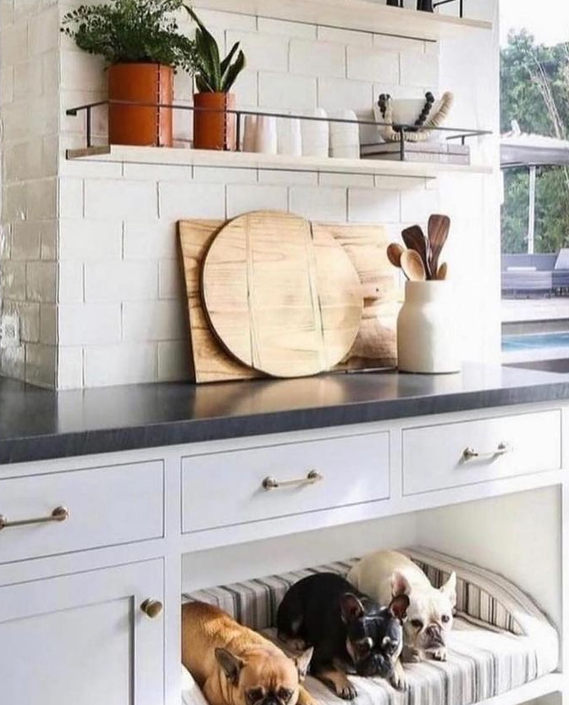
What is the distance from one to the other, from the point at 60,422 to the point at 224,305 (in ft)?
2.44

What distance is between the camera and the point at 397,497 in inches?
96.5

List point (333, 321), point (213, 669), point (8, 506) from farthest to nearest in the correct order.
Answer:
point (333, 321) > point (213, 669) > point (8, 506)

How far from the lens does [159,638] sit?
2.15m

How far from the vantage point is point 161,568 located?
2.14 metres

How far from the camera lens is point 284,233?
2.90m

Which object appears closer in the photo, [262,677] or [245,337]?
[262,677]

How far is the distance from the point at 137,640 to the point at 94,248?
3.20ft

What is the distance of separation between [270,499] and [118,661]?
433 millimetres

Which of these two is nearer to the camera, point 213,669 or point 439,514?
point 213,669

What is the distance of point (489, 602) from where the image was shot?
2.81 metres

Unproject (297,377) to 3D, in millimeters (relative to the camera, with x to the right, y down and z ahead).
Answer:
(34, 64, 2842)

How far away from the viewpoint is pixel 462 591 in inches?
115

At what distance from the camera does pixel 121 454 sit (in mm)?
2072

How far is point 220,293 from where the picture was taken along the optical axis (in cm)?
276

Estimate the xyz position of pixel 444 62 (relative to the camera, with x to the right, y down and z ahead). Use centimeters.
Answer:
(49, -89, 331)

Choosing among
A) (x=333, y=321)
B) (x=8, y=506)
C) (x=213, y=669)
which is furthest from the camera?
(x=333, y=321)

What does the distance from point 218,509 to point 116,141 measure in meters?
0.91

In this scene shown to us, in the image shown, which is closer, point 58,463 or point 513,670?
point 58,463

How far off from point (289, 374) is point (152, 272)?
43 centimetres

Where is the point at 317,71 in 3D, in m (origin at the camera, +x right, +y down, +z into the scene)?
(0.09, -0.77, 3.00)

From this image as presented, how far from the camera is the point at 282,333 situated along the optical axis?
2.84 m

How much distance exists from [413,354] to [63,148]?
1015mm
